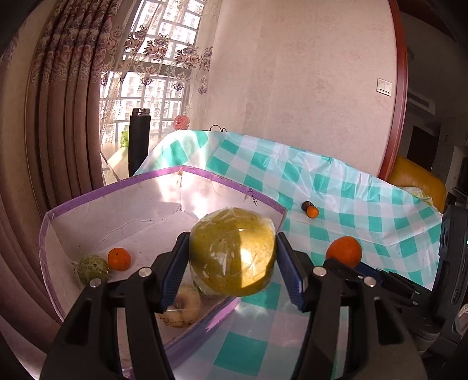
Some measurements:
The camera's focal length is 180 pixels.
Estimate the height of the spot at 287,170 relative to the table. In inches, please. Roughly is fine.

3 inches

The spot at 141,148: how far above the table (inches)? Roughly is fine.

4 inches

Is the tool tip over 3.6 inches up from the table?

yes

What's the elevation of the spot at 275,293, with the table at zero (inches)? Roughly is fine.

0 inches

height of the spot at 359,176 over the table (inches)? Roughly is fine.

5 inches

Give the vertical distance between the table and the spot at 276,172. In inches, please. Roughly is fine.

3 inches

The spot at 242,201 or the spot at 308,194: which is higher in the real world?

the spot at 242,201

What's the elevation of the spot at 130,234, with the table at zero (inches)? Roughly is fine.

0 inches

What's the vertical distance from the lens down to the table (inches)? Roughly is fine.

10 inches

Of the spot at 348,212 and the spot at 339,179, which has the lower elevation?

the spot at 348,212

